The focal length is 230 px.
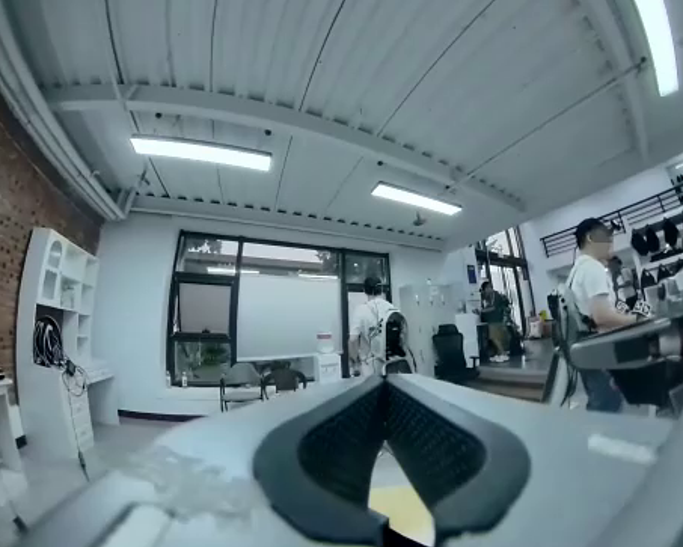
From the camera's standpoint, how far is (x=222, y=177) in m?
2.313

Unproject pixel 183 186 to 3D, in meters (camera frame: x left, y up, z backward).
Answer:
(1.954, 1.018, -2.421)

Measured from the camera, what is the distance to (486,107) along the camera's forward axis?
129.9 cm

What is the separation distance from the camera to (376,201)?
286.6 cm

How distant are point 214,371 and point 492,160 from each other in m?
4.163

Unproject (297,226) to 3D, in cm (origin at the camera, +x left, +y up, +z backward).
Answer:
(64.3, 67.2, -325.6)

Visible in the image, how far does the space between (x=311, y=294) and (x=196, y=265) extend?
1.676 metres

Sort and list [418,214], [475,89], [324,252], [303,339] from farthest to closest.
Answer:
1. [324,252]
2. [303,339]
3. [418,214]
4. [475,89]

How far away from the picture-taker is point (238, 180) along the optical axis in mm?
2397

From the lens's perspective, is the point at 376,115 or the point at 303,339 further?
the point at 303,339

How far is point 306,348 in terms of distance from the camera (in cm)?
325.7

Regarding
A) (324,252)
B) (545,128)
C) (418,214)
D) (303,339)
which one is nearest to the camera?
(545,128)

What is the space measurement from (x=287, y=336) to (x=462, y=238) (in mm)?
3427

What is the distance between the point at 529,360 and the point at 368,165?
12.822ft

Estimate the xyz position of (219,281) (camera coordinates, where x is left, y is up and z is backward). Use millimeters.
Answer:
(1678, -117, -3001)

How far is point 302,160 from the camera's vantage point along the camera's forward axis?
2.109 meters

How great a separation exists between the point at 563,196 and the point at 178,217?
5468mm

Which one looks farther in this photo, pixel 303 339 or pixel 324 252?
pixel 324 252

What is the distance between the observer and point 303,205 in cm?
300.9

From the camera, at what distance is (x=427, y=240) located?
4082mm

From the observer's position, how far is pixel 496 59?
89.5cm

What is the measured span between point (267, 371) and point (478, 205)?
378.0 cm

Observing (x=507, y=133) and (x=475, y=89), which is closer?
(x=475, y=89)
